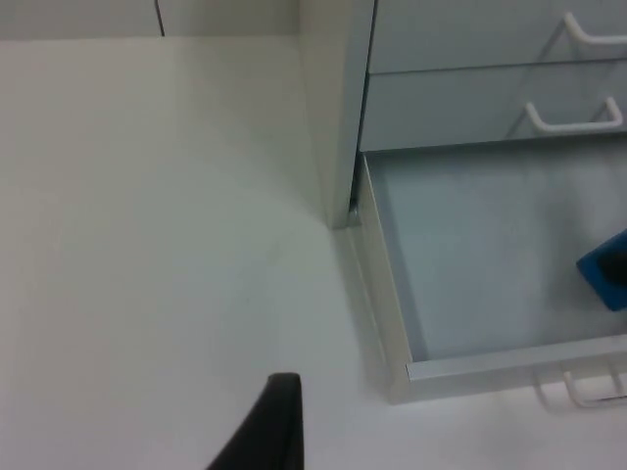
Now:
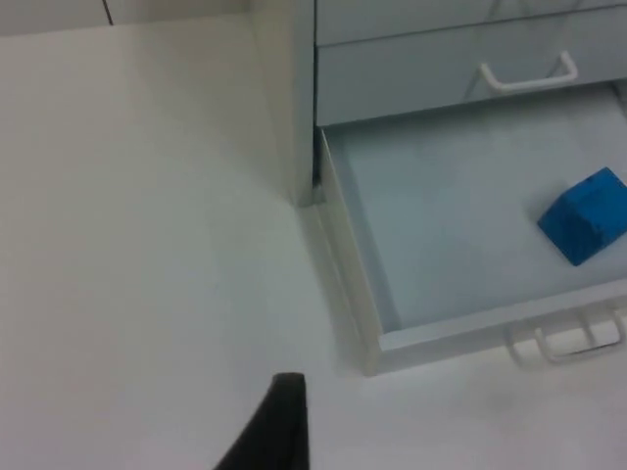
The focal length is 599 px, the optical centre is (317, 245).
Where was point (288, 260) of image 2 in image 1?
[319, 281]
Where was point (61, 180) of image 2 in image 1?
[104, 184]
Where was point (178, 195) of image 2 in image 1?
[216, 208]
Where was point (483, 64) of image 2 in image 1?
[529, 103]
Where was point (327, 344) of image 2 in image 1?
[352, 368]
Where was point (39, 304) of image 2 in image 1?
[74, 303]
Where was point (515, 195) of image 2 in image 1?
[551, 235]
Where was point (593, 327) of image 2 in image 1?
[621, 375]
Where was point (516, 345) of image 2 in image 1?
[544, 386]
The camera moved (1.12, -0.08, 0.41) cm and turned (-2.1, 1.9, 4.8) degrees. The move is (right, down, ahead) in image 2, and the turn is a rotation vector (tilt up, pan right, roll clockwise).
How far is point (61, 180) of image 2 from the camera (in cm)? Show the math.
Match in image 1: (104, 184)
Lens distortion: small
With the camera's turn undone = (104, 184) rotated by (2.1, -1.9, -4.8) degrees = (75, 180)
Disparity in x = 75 − 61 = 14 px
Pixels from centre = 75 − 317 = -242 px
Depth = (focal length × move right − pixels from centre × move ahead) ÷ disparity = (599 × 1.12 − (-242) × 0.41) ÷ 14 = (670.88 − (-99.22)) ÷ 14 = 770.1 ÷ 14 = 55.0 cm
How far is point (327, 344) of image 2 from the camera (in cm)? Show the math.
Match in image 1: (352, 368)
Lens distortion: small
With the camera's turn undone = (352, 368) rotated by (2.1, -1.9, -4.8) degrees = (341, 343)
Disparity in x = 341 − 327 = 14 px
Pixels from centre = 341 − 317 = 24 px
Depth = (focal length × move right − pixels from centre × move ahead) ÷ disparity = (599 × 1.12 − 24 × 0.41) ÷ 14 = (670.88 − 9.84) ÷ 14 = 661.04 ÷ 14 = 47.2 cm
